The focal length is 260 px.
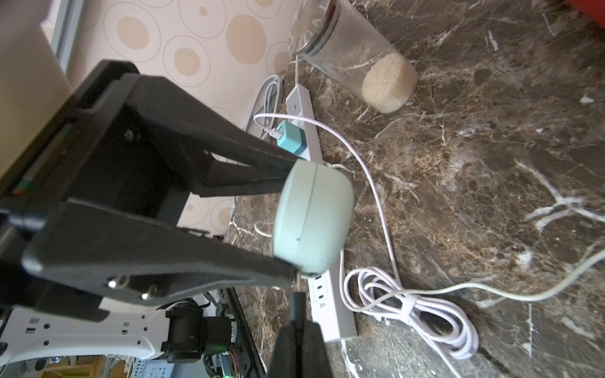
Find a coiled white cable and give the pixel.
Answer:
(409, 302)

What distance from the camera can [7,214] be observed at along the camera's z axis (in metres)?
0.079

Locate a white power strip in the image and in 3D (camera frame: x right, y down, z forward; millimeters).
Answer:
(304, 112), at (4, -133, 480)

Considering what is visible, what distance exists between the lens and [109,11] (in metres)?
0.516

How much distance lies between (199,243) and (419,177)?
0.263 m

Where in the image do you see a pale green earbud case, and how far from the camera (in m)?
[312,218], 0.089 m

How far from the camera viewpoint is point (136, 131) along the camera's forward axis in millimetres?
111

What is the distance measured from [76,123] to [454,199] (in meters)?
0.286

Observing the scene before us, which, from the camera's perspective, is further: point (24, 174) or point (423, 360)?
point (423, 360)

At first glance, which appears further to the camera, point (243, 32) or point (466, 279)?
point (243, 32)

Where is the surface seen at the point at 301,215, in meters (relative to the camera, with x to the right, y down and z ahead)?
(0.000, 0.009, 0.089)

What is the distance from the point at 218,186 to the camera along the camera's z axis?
142 mm

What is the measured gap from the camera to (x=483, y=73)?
0.263m

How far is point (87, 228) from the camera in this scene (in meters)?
0.078

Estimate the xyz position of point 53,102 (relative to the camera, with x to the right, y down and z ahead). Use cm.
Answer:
(-9.6, -3.1, 9.7)

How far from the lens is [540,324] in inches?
7.31

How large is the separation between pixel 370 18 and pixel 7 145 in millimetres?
476

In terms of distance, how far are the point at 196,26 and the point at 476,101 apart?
60.3 centimetres

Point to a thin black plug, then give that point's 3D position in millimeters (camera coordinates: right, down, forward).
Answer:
(296, 302), at (-2, 39, 93)

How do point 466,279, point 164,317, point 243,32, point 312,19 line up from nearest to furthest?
1. point 466,279
2. point 312,19
3. point 164,317
4. point 243,32

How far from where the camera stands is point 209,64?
0.633 m
